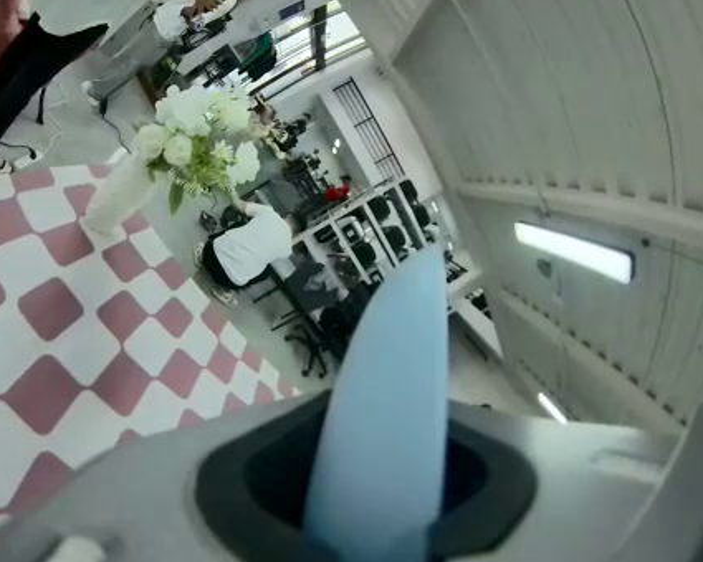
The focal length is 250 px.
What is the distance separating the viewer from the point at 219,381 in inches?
17.55

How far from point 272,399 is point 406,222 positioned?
2645 mm

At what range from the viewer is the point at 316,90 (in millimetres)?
4665

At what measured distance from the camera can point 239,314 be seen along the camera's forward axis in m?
1.879

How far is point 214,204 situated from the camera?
2.325 metres

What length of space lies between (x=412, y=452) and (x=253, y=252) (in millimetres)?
1677

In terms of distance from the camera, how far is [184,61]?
2.022 meters

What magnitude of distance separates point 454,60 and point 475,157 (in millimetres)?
1116

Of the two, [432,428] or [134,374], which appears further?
[134,374]

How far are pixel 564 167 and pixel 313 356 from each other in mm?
2847

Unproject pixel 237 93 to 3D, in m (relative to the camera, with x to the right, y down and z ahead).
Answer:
(-0.151, -0.246, 0.262)

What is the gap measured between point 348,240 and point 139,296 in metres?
2.508

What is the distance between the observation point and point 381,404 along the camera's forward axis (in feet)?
0.262

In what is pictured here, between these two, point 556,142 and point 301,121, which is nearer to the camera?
point 556,142

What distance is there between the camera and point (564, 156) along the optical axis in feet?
4.792

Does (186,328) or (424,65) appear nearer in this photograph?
(186,328)

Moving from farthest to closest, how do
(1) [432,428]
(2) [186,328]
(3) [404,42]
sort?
(3) [404,42] > (2) [186,328] > (1) [432,428]

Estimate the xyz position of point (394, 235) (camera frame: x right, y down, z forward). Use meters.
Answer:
(0.508, -0.535, 2.883)

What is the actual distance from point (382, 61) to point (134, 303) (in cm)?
353.1

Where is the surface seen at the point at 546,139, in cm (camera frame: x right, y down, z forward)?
(157.4, -112.4, 152.8)

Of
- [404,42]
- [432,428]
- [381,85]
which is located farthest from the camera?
[381,85]

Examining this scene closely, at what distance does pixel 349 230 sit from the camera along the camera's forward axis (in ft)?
9.177

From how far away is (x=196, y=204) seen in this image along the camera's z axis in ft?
6.665
